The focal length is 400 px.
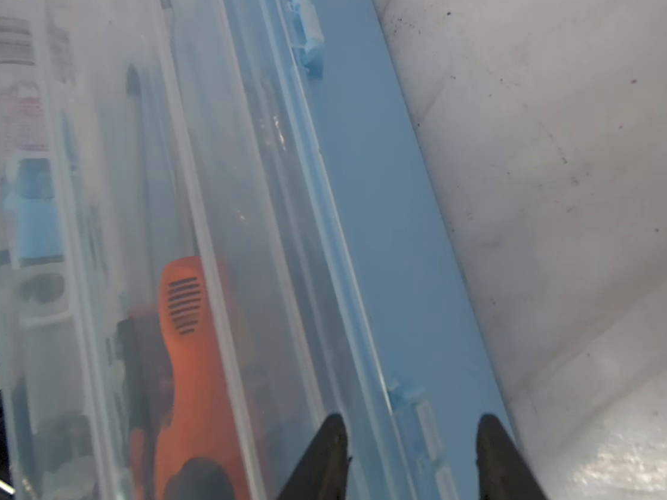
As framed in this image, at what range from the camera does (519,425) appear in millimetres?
154

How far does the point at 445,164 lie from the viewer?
0.163 m

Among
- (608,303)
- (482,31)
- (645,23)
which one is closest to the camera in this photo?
(645,23)

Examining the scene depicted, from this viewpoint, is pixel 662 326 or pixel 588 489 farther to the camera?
pixel 588 489

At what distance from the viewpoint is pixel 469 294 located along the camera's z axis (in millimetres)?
163

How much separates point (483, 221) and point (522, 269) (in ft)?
0.078

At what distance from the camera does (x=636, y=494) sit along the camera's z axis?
4.90 inches

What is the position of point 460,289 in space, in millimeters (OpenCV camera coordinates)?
(52, 15, 159)

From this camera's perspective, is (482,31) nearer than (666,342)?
No

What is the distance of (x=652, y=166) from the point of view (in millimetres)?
107

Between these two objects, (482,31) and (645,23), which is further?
(482,31)

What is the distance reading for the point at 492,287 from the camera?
15.5 centimetres

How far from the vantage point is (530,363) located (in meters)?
0.147

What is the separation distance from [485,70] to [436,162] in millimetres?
40

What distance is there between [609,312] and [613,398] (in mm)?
28

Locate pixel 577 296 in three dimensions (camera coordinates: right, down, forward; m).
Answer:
(0.087, 0.016, 0.130)

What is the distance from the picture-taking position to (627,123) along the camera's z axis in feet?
0.364

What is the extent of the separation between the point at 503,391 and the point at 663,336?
0.207ft

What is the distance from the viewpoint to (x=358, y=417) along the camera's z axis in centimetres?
10.7

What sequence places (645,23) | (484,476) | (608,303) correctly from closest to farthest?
1. (484,476)
2. (645,23)
3. (608,303)

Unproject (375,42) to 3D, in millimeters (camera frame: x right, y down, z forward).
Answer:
(19, -83, 165)

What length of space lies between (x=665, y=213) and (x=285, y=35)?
124 millimetres

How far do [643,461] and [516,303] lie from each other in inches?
2.41
